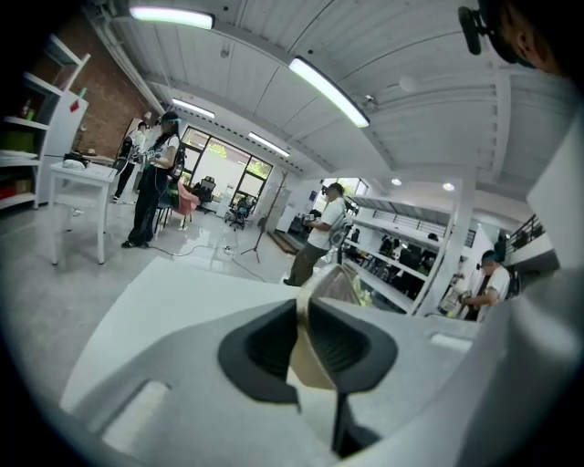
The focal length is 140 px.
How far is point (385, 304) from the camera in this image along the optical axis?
1.929m

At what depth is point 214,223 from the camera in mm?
3099

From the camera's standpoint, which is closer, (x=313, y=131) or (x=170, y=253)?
(x=170, y=253)

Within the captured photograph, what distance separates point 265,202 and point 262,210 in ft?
0.825

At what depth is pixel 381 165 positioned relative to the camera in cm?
247.1

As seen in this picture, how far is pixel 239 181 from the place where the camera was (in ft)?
13.218

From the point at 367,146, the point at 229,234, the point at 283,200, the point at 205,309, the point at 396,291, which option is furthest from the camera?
the point at 283,200

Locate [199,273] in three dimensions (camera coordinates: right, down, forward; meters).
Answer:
(-0.296, 0.125, 0.365)

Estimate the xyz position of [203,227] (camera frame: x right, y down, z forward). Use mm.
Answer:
(-1921, -108, 2576)

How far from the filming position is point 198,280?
336 millimetres

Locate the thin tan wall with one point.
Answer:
(307,351)

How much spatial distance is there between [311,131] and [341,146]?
717 millimetres

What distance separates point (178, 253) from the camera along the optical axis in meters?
1.451

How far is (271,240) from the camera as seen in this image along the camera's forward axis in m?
3.929

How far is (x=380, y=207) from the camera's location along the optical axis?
2.341 meters

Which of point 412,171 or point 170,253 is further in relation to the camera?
point 412,171

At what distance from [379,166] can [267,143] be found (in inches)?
104.58

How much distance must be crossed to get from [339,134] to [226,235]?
308.2cm
